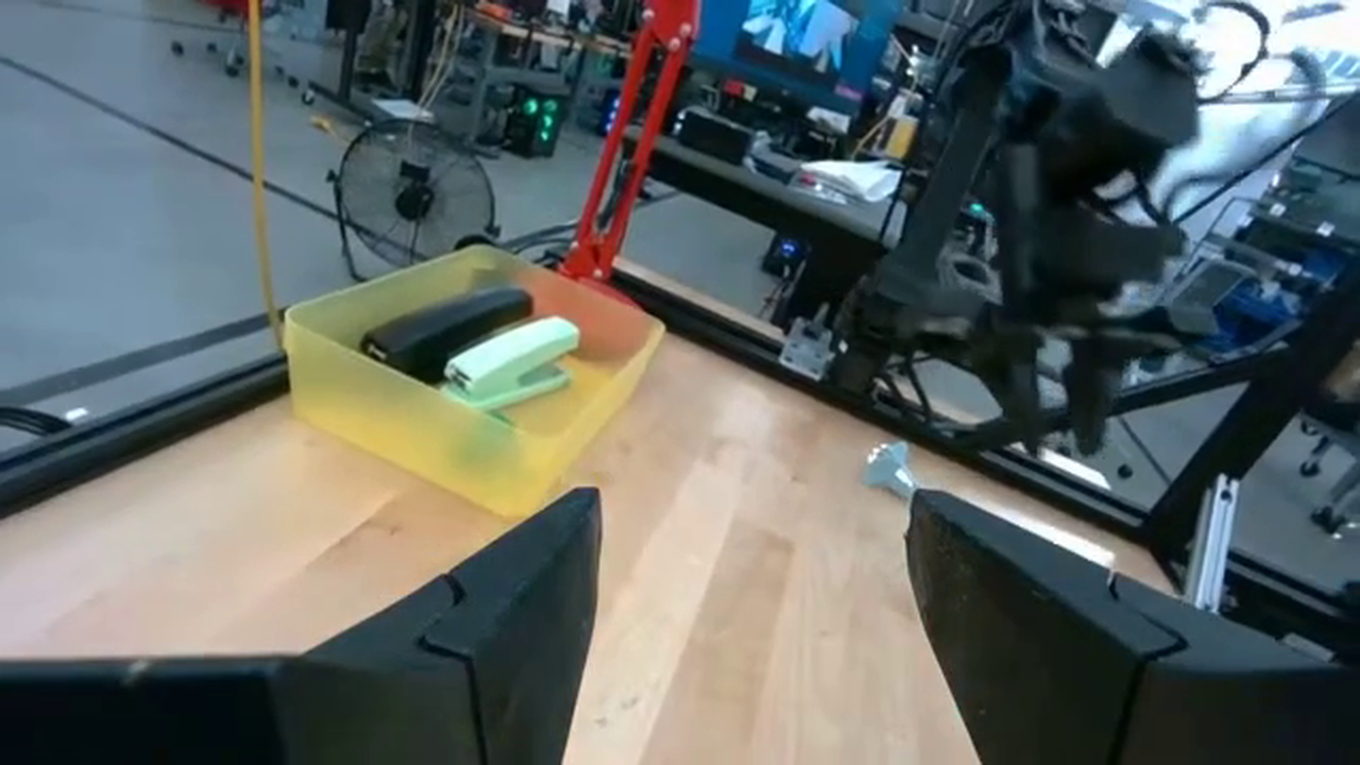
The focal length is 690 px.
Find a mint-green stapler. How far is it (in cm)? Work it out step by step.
Location: (502, 372)
Edges: (502, 334), (524, 400)
Span in the image = √((524 − 502)² + (400 − 334)²) = 70 px
Real span ≈ 5.4 cm
Distance from the camera = focal length × real span ÷ span in the image = 690 × 5.4 ÷ 70 = 53.2 cm
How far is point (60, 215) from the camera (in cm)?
245.3
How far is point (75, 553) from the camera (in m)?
0.30
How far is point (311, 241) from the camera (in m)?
2.93
